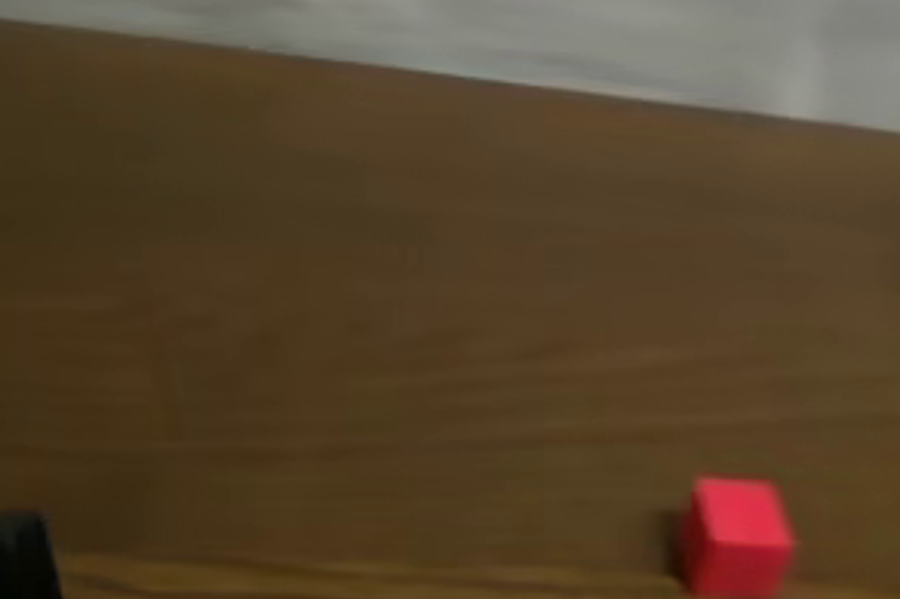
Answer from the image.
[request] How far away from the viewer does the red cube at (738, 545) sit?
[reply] ~30.4 cm.
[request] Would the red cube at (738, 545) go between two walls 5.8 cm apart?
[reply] Yep.
